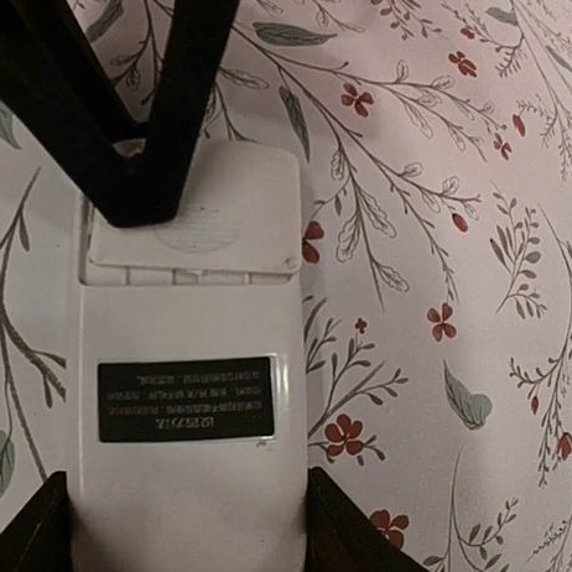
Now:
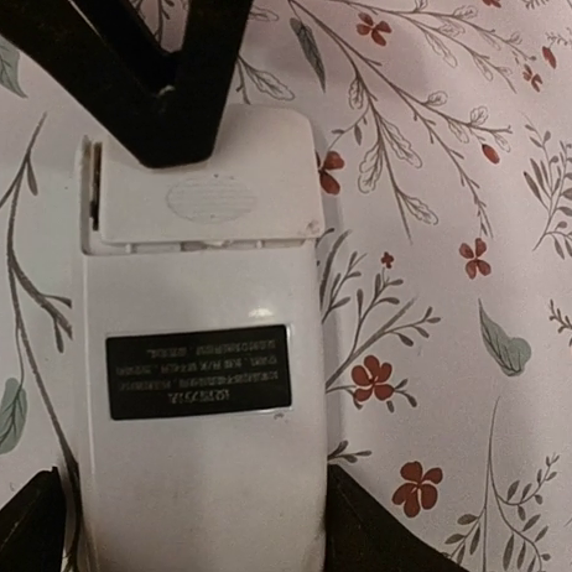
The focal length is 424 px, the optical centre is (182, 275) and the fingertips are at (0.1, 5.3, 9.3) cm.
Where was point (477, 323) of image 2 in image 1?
[442, 382]
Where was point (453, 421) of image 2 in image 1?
[418, 473]
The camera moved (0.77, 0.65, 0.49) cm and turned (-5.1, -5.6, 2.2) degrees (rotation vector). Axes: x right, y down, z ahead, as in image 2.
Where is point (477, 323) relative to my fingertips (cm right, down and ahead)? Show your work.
Match in image 1: (442, 382)
Lens distortion: too large to triangulate
Depth by eye ~ 10.2 cm
Right of the camera ~ 8.6 cm
Down from the camera ~ 1.4 cm
Offset = (right, down, depth) - fingertips = (8.6, 1.4, 10.2) - (0.1, 5.3, 9.3) = (8.5, -3.9, 0.9) cm
Is that point where the fingertips would close? no
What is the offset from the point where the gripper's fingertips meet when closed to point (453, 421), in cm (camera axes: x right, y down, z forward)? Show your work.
Match in image 1: (418, 473)
Lens distortion: too large to triangulate
Depth by eye ~ 9.7 cm
Right of the camera ~ 7.6 cm
Down from the camera ~ 4.1 cm
Offset = (right, down, depth) - fingertips = (7.6, 4.1, 9.7) - (0.1, 5.3, 9.3) = (7.5, -1.2, 0.4) cm
Is that point where the fingertips would close? no
